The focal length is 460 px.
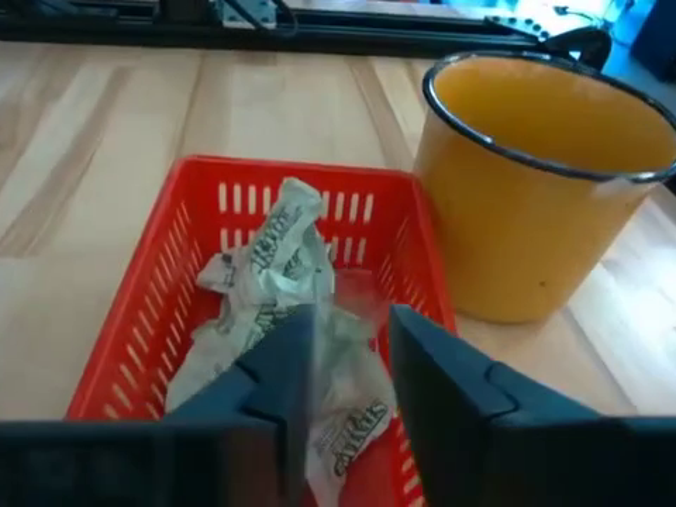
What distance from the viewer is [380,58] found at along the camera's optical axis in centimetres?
46.0

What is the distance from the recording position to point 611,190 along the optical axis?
0.547 feet

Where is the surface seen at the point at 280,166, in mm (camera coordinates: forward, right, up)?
(205, -26, 39)

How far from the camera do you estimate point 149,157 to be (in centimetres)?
30.0

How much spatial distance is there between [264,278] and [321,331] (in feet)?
0.091

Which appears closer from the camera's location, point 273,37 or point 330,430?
point 330,430

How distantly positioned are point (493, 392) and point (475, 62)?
201 millimetres

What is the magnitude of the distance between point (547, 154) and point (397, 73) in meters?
0.233

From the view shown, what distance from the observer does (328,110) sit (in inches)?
14.62

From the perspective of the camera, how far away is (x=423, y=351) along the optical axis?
83 millimetres

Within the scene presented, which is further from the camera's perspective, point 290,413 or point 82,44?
point 82,44

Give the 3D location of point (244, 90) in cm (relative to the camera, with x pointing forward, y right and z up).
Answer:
(38.1, -7.9, 13.7)

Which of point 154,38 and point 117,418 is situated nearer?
point 117,418

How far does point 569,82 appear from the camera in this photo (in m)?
0.229

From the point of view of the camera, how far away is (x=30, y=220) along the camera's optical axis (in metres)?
0.245

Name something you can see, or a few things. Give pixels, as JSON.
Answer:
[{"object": "sachet", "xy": [318, 369]}]

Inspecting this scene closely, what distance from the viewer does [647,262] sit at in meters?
0.277

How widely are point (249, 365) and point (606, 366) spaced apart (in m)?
0.206
